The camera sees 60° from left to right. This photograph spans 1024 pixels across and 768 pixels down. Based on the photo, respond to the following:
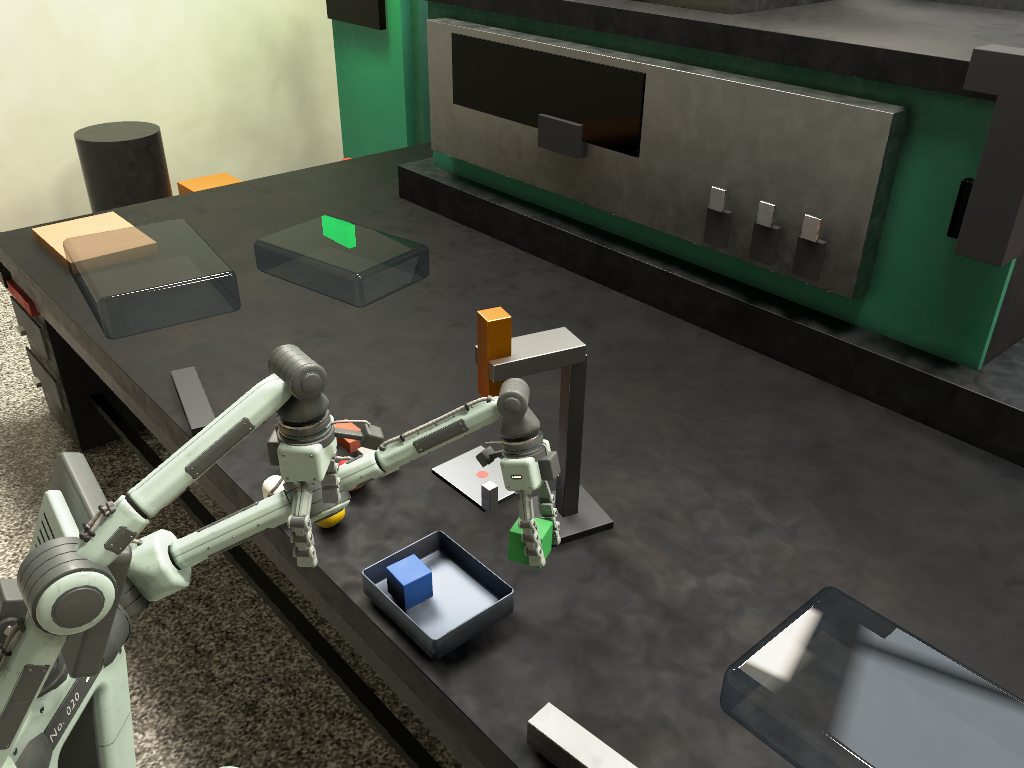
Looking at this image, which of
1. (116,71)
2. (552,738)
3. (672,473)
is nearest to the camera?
(552,738)

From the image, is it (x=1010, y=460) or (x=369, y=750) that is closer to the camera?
(x=1010, y=460)

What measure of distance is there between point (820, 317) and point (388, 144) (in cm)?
308.7

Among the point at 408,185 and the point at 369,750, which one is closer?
the point at 369,750

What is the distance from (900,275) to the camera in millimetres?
2134

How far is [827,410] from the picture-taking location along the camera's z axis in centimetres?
215.8

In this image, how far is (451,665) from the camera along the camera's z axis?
1458mm

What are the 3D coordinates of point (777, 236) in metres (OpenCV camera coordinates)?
(0.672, -0.373, 2.235)

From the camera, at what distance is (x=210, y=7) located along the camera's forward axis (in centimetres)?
524.4

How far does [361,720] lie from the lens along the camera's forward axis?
7.688 feet

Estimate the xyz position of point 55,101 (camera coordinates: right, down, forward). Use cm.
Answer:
(-252.9, -156.5, 489.3)

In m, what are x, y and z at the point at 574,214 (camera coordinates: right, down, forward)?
(0.207, -0.562, 2.926)

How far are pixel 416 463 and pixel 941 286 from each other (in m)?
1.286

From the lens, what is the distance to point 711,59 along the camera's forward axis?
2.335 metres

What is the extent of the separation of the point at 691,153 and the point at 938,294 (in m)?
0.730

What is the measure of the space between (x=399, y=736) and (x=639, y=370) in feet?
3.526

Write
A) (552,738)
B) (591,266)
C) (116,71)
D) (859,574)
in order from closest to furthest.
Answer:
(552,738) < (859,574) < (591,266) < (116,71)

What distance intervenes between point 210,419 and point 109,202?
3059 millimetres

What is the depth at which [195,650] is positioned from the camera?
100.22 inches

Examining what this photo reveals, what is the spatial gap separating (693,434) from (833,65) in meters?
0.919

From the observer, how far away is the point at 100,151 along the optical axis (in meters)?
4.441

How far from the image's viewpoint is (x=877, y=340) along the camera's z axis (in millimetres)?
2199

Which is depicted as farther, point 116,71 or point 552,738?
point 116,71
